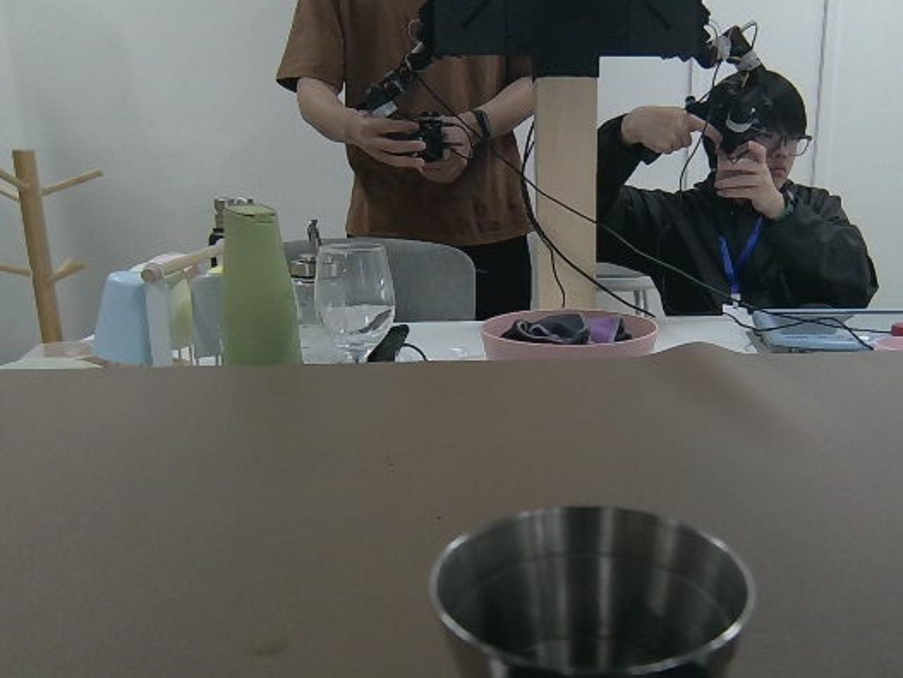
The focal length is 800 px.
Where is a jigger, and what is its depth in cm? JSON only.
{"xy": [593, 622], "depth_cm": 13.9}
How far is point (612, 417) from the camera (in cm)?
55.3
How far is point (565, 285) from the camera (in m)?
1.30
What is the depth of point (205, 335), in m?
0.82
